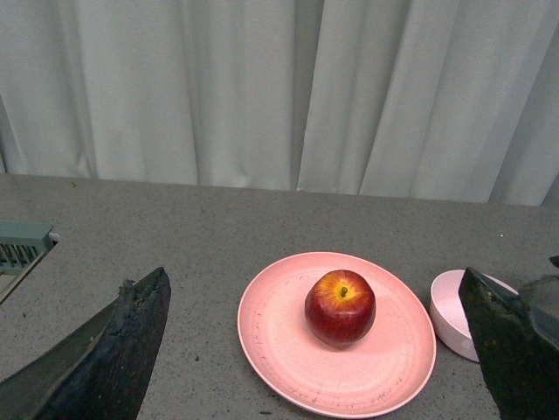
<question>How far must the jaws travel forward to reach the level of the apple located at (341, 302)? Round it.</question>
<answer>20 centimetres.</answer>
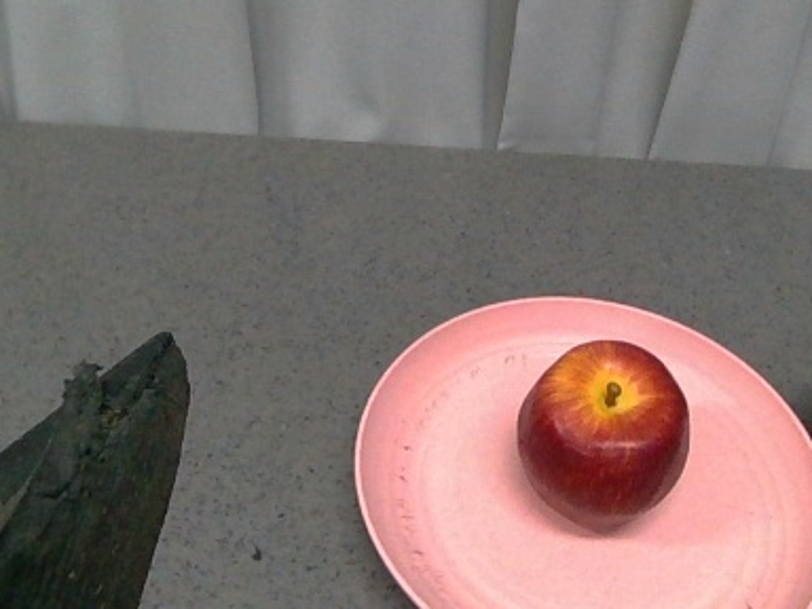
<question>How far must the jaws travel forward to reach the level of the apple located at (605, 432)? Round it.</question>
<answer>19 centimetres.</answer>
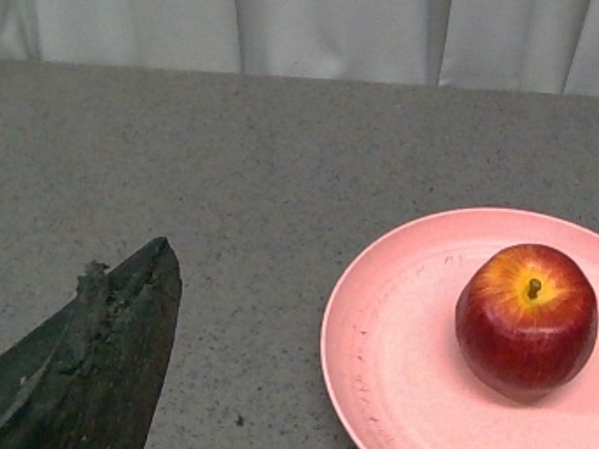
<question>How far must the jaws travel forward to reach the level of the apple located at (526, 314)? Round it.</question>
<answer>19 centimetres.</answer>
